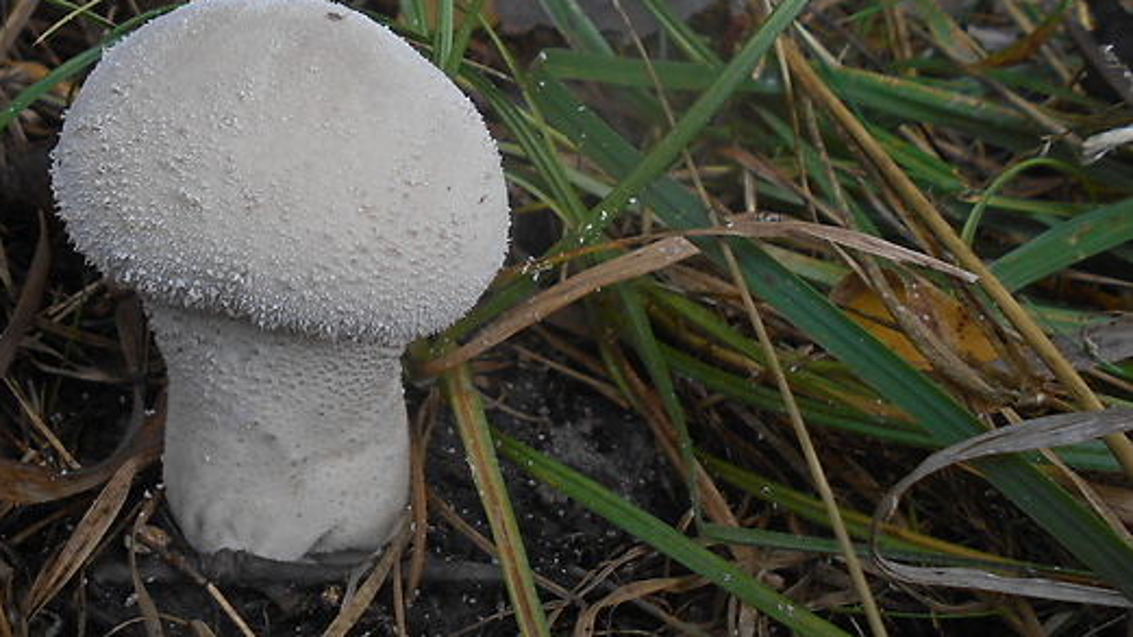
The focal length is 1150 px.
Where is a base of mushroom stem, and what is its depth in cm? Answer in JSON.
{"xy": [281, 438], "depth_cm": 15.8}
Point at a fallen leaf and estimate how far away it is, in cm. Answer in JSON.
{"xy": [923, 309], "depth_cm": 16.7}
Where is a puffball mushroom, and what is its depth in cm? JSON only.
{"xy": [283, 251], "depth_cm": 12.8}
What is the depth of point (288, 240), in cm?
12.8
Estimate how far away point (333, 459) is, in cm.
16.3
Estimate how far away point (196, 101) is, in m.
0.130
